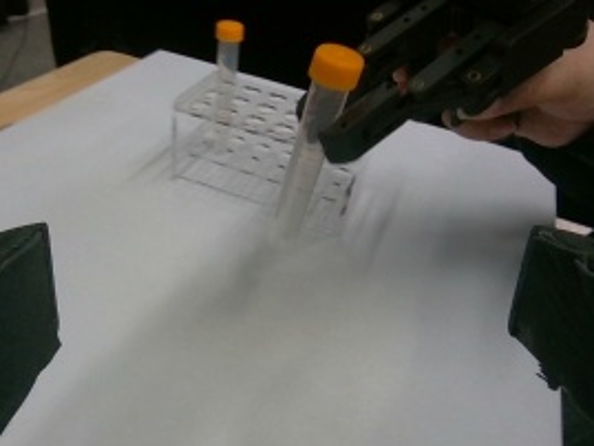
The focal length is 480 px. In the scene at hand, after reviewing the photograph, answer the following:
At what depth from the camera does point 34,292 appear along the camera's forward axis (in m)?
0.08

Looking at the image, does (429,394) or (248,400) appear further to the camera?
(429,394)

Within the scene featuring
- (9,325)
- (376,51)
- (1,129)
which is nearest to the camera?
(9,325)

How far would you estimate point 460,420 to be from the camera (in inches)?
11.08

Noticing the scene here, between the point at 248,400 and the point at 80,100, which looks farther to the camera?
the point at 80,100

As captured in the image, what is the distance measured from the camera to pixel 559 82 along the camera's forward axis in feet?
0.79

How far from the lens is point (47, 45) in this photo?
2124 mm

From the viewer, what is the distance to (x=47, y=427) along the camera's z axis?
23.1 centimetres

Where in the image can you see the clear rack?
[246,140]

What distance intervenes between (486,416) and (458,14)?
0.22 metres

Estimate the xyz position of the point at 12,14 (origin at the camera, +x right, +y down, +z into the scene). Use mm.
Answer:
(-1432, -1054, 2252)

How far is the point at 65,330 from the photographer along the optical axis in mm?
277

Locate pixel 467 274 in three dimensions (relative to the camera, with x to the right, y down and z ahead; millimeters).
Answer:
(127, 39, 380)

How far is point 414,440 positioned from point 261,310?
0.12 meters

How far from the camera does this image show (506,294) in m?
0.37

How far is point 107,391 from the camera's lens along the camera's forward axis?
0.828 ft

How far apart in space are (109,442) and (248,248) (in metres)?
0.17

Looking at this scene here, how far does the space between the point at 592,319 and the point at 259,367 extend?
0.23 m
